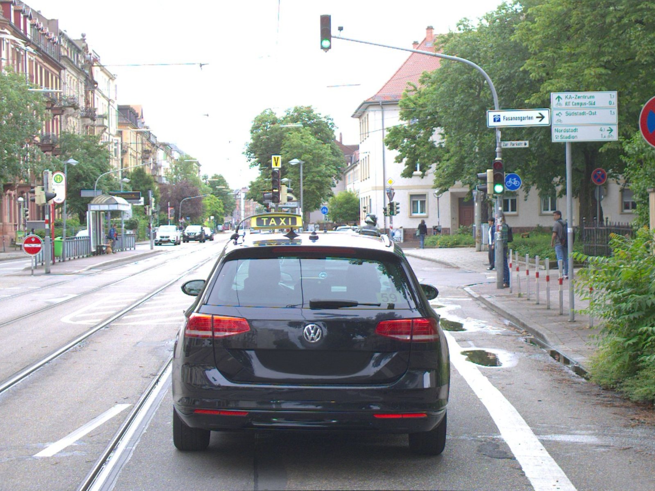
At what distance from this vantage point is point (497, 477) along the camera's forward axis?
869 cm

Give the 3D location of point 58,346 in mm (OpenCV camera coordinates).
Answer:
(-3342, 1253, 17488)

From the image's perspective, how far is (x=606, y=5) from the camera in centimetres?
4054

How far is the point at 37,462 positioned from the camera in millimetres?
8965

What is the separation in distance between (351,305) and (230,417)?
95 centimetres

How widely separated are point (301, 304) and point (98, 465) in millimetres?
1793

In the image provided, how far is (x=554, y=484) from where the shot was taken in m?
8.58

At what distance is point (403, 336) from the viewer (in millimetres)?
8164

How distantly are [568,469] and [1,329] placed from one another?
13.1 meters

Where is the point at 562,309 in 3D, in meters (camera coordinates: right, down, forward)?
(4.07, 1.10, 24.21)

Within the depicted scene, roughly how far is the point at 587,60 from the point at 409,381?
3635 centimetres

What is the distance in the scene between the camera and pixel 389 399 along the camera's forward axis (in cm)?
803

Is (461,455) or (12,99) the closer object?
(461,455)

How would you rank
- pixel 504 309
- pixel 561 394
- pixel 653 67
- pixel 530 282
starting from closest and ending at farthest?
pixel 561 394 < pixel 504 309 < pixel 530 282 < pixel 653 67

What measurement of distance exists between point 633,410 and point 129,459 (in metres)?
5.14

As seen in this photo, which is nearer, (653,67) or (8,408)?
(8,408)

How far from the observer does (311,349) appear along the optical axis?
807 centimetres

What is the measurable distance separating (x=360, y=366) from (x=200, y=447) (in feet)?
3.78

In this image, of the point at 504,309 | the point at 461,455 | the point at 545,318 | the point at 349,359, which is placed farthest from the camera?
the point at 504,309

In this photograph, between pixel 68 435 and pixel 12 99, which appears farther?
pixel 12 99

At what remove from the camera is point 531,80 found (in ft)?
166

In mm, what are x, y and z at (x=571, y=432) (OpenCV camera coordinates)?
(1875, 1426, 10753)

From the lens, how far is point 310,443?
810cm
